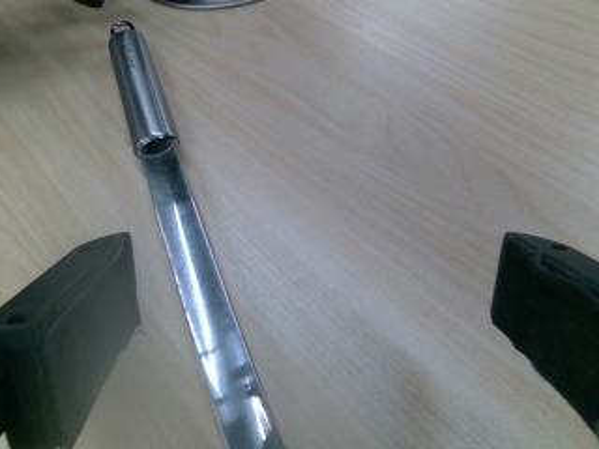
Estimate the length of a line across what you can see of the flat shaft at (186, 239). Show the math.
Physical span ≈ 1.8 cm
Opposite edges: (164, 247), (205, 233)
Span in pixels = sqrt((205 - 164)^2 + (247 - 233)^2) = 43 px
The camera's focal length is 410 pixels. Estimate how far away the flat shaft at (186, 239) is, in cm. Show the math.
Depth = focal length * physical span / span in pixels = 410 * 1.8 / 43 = 17.2 cm
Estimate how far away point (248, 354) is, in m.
0.147
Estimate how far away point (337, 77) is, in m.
0.221
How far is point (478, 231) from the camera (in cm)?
16.5
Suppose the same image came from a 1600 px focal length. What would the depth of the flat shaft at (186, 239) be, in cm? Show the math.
Depth = focal length * physical span / span in pixels = 1600 * 1.8 / 43 = 67.0 cm
